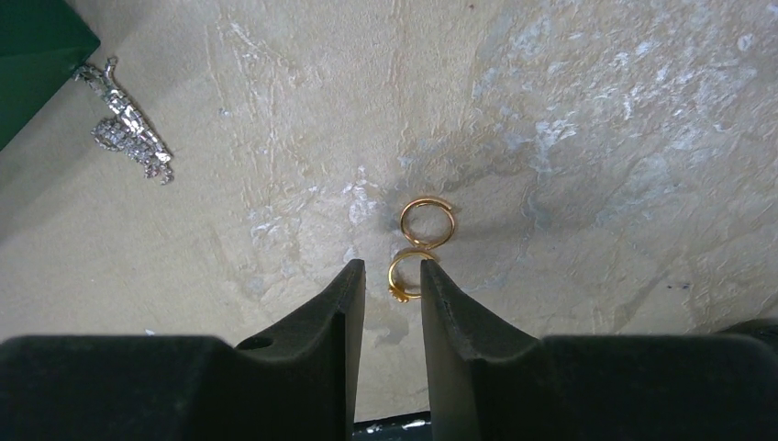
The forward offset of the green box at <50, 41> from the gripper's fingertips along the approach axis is 1.8 inches.
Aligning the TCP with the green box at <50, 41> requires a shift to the left.
